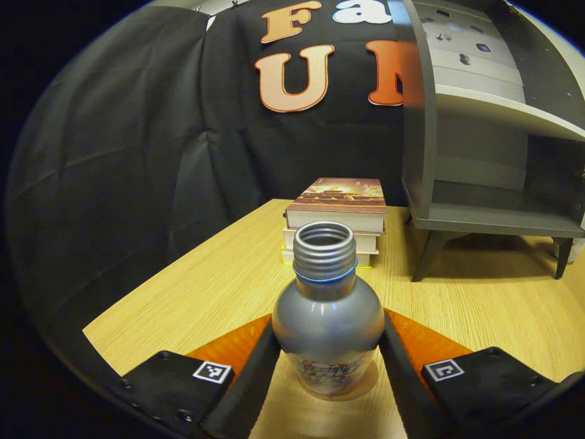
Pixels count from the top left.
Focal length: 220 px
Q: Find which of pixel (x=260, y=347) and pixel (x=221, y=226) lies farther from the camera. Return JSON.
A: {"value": "pixel (x=221, y=226)"}
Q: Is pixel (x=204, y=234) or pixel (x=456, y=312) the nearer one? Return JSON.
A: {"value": "pixel (x=456, y=312)"}
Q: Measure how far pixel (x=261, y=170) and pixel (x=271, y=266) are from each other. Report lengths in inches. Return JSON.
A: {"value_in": 23.1}
